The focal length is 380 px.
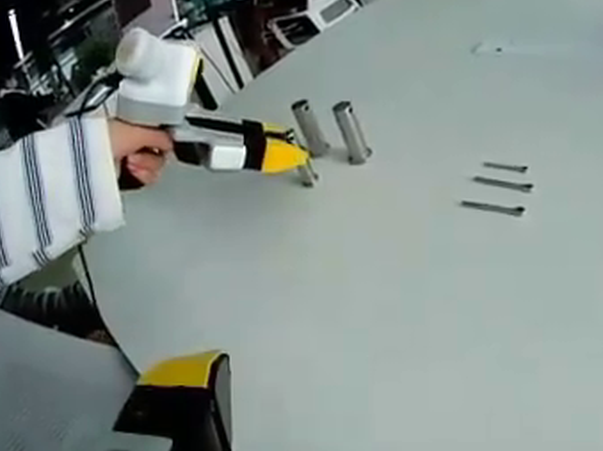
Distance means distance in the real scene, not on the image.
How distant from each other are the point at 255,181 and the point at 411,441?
32.7 centimetres

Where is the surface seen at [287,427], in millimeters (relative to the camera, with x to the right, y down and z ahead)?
(-18, 129, 220)

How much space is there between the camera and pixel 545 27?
0.46 meters

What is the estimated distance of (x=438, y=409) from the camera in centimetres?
18.6

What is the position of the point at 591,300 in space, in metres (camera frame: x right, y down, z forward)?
(0.172, 0.052, 0.177)

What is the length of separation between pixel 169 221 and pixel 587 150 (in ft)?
1.55

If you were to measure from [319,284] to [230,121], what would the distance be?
17.7 centimetres

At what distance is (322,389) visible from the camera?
22.8 cm

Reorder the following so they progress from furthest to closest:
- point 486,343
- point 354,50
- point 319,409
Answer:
point 354,50
point 319,409
point 486,343

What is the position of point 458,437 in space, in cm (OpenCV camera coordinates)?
(7.5, 11.9, 17.0)

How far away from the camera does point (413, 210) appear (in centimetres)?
30.1

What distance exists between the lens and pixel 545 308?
19.2 centimetres

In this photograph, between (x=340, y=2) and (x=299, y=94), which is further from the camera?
(x=340, y=2)

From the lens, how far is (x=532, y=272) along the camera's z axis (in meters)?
0.21

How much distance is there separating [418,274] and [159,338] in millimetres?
244

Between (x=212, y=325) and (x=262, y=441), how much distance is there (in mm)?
114

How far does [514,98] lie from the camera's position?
1.149 ft

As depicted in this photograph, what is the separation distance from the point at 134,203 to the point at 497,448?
22.18 inches

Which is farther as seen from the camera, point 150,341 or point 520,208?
point 150,341

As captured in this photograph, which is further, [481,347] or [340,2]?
[340,2]

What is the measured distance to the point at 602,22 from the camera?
41.1cm

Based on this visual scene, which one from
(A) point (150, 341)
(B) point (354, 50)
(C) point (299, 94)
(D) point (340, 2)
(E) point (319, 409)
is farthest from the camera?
(D) point (340, 2)

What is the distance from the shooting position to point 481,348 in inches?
7.79
